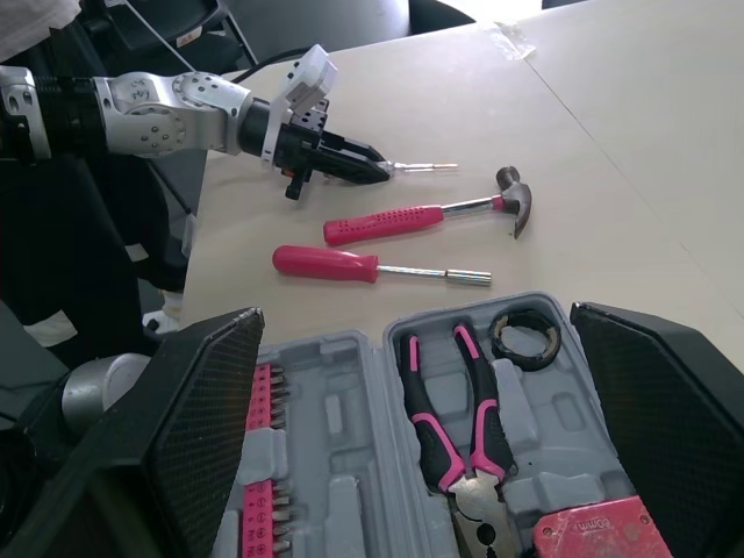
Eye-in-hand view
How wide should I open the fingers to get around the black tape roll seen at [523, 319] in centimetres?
4.3 cm
